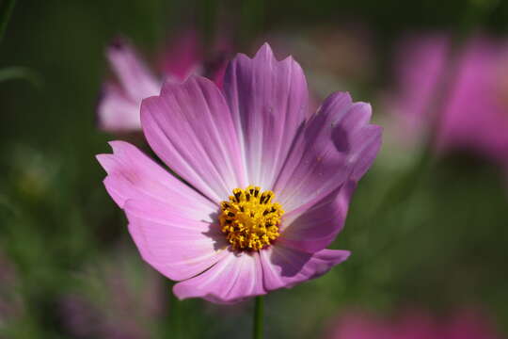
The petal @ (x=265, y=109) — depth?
I'd say 26 cm.

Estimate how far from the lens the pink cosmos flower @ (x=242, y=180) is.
The depth is 27 cm.

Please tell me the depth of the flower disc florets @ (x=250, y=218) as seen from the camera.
It's about 26 cm away.

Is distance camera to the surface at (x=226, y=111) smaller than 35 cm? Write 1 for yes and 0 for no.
1

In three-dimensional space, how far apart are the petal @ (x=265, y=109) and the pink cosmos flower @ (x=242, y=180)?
I get 2 cm.

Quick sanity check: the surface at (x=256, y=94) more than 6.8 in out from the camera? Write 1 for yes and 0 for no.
1

